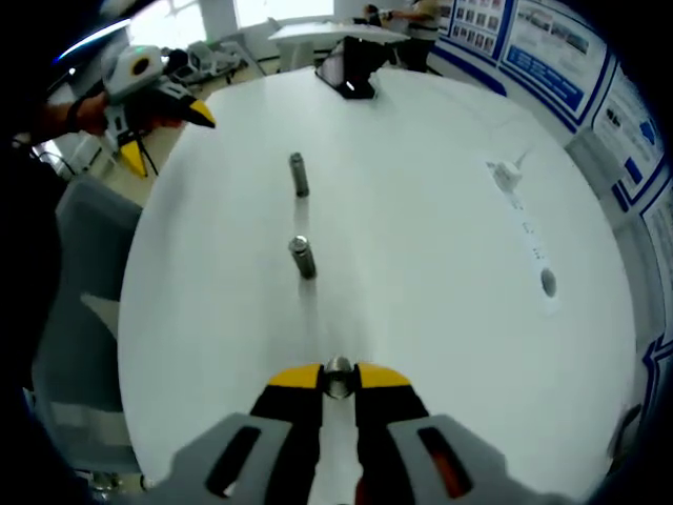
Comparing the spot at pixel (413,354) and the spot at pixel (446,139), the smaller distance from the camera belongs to the spot at pixel (413,354).
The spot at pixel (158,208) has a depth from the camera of 0.249 m.
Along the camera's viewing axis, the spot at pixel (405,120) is 0.326 m out.
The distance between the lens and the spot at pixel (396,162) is 0.274 m.
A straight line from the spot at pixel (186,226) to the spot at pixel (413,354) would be 0.298 m long.
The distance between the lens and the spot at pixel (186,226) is 0.233 m.
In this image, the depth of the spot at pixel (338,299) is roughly 0.198 m.
